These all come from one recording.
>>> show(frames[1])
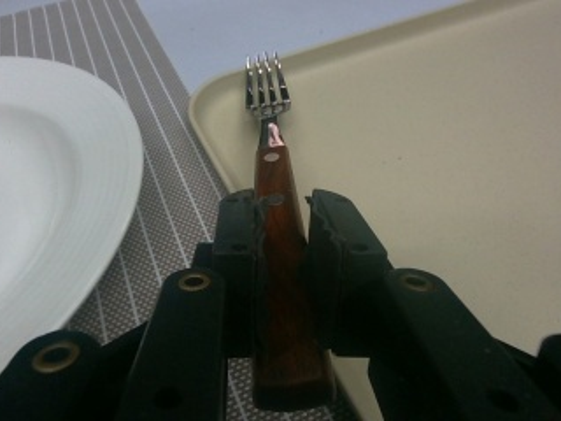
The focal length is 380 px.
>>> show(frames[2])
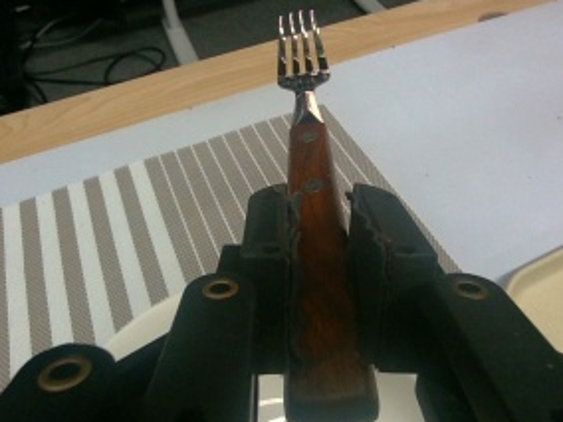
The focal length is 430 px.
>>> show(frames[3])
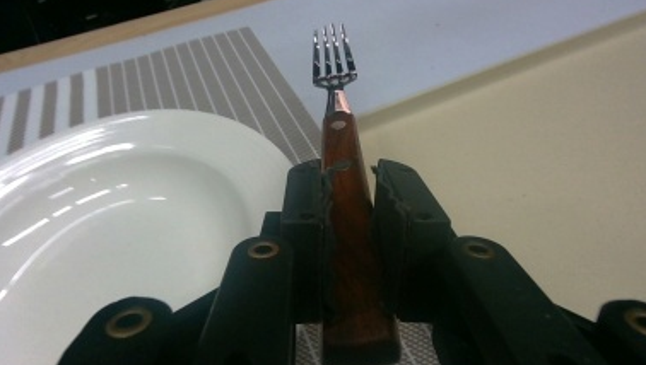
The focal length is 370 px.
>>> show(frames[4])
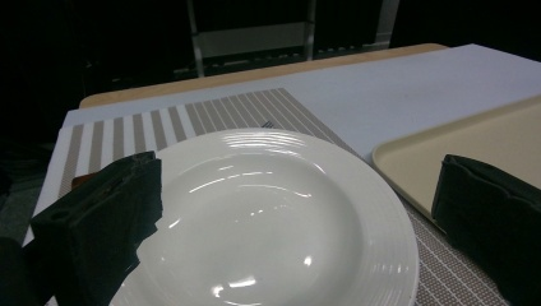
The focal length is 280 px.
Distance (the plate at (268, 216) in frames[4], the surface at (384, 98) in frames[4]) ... 28.0 centimeters.
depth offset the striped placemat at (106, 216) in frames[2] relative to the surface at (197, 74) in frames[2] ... -13.4 centimeters.
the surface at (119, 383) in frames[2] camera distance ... 6.1 centimeters.
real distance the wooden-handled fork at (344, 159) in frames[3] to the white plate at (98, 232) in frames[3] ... 16.0 centimeters.
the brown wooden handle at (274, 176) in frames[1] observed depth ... 14.6 centimeters.
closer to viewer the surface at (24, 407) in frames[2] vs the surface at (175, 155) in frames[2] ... The surface at (24, 407) in frames[2].
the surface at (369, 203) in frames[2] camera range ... 9.2 centimeters.
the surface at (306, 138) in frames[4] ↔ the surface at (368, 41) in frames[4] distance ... 251.5 centimeters.
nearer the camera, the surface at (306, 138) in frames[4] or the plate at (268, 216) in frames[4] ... The plate at (268, 216) in frames[4].
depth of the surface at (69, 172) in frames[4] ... 27.2 centimeters.
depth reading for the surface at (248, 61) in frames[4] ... 197.3 centimeters.
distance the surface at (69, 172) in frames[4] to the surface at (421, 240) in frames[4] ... 32.4 centimeters.
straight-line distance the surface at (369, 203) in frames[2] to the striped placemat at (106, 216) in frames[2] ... 24.1 centimeters.
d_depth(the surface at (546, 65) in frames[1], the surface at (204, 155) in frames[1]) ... 4.8 centimeters.
